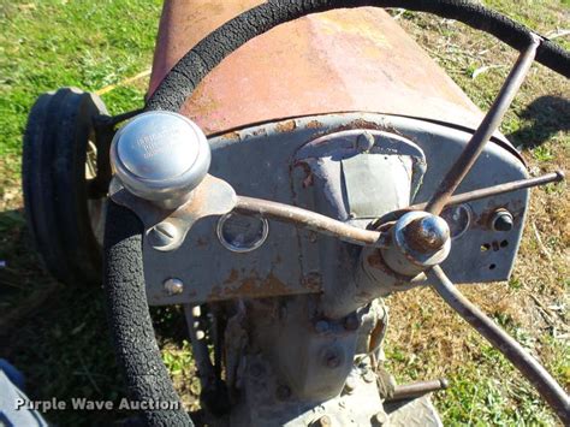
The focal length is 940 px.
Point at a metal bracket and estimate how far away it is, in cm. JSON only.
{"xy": [179, 218], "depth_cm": 69.8}
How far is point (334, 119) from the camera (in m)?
1.012
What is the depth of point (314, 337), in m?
1.036
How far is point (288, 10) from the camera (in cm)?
93.4
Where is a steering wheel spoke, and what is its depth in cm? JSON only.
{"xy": [484, 130], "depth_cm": 80.0}
